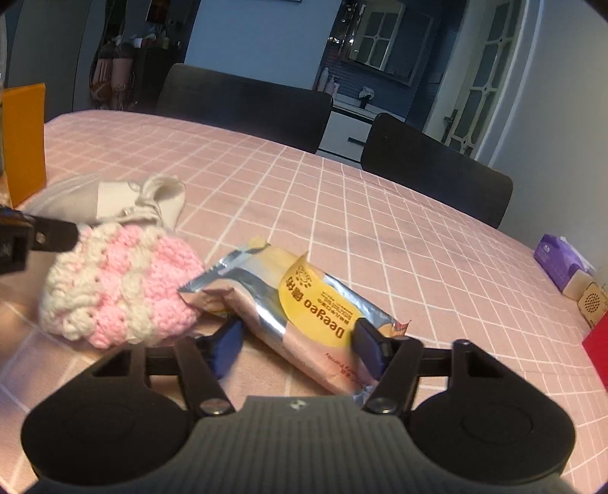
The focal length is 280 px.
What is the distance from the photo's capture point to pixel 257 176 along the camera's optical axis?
0.36 m

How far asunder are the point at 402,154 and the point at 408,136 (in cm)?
4.9

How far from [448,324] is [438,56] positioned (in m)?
2.23

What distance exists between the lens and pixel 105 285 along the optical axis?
0.391 feet

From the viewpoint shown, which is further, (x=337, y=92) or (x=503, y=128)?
(x=337, y=92)

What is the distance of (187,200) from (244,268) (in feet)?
0.48

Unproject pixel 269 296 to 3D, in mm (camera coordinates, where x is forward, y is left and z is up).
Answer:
(145, 17, -21)

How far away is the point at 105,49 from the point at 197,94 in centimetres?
258.3

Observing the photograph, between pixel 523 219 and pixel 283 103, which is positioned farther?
pixel 523 219

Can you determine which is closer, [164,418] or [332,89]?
[164,418]

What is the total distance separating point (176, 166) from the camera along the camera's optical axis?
1.068ft

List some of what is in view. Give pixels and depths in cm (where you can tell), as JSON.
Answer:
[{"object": "packet", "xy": [304, 316], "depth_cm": 14.3}, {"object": "cloth", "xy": [126, 202]}, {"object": "knit", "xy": [118, 289], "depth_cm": 12.3}, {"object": "purple tissue pack", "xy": [563, 263]}]

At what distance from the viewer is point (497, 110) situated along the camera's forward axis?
2.809 ft

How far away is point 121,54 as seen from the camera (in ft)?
5.91

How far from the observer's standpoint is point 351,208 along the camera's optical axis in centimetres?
36.5

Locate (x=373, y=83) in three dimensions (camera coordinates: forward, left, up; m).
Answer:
(1.968, -0.586, 1.407)

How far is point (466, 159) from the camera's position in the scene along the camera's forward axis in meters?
0.58

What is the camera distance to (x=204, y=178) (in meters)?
0.32
